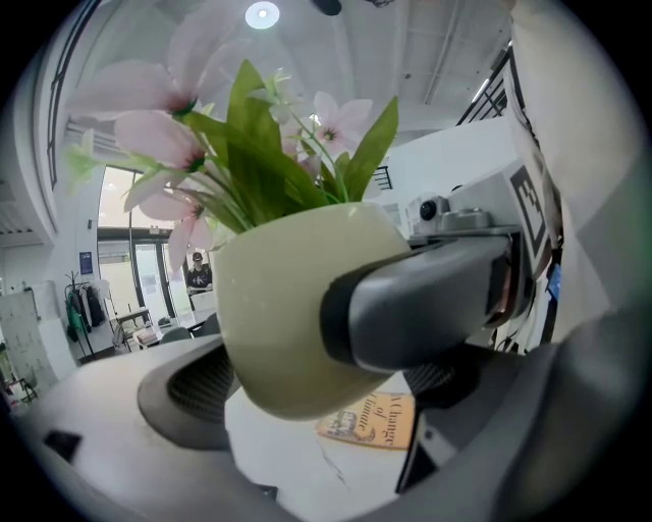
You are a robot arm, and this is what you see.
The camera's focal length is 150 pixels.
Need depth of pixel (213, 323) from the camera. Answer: The camera is 143.0 centimetres from pixel (213, 323).
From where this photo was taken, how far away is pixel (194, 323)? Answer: I'd say 127.0 centimetres.
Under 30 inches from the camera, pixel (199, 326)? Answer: No
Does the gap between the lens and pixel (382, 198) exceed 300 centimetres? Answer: Yes
